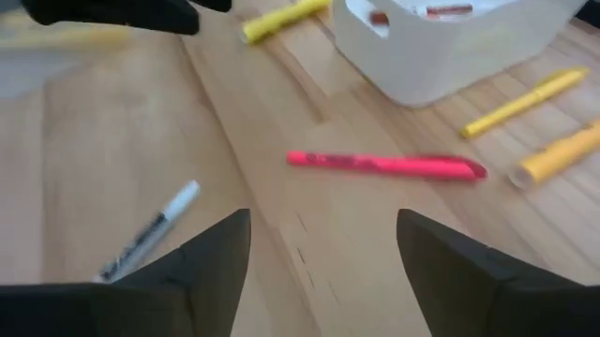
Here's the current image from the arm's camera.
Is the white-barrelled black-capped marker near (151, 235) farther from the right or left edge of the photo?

Right.

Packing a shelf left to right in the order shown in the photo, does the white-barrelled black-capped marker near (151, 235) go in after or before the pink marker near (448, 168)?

Before.

